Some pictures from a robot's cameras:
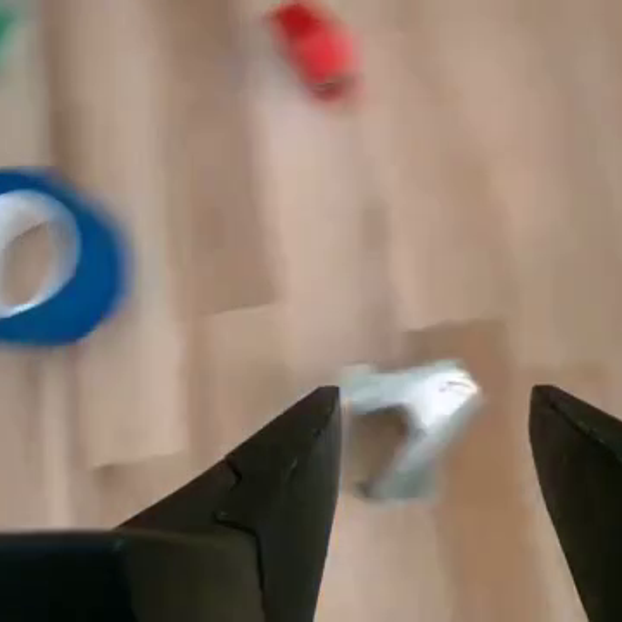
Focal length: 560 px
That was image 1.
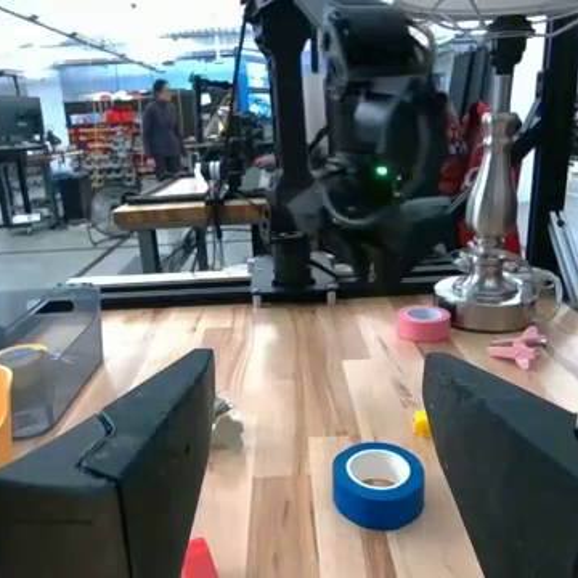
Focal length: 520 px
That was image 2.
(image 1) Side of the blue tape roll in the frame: left.
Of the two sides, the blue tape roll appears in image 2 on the right.
